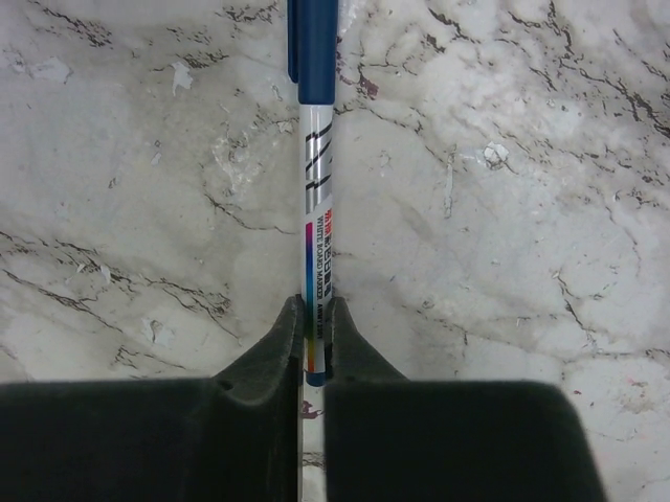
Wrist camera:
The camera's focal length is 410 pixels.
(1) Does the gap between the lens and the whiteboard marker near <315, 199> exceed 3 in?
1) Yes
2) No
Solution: 1
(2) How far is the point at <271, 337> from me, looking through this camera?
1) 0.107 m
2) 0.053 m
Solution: 1
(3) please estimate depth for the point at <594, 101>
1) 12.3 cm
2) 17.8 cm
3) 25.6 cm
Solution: 1
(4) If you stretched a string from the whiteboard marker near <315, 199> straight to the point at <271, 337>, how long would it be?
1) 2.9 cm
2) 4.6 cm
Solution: 2
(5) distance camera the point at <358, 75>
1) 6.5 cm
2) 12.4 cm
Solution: 2
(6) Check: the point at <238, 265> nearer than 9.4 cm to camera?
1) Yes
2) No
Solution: 2
